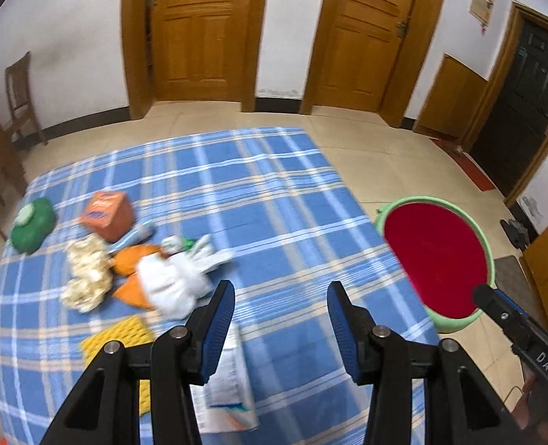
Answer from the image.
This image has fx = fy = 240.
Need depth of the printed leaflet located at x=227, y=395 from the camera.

14 centimeters.

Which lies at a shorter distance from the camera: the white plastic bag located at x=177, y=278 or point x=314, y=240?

The white plastic bag located at x=177, y=278.

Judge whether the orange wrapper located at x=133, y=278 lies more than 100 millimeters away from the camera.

Yes.

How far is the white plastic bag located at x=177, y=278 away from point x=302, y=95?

180 centimeters.

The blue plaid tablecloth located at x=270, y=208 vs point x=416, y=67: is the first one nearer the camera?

Yes.

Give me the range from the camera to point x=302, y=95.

163 centimeters.

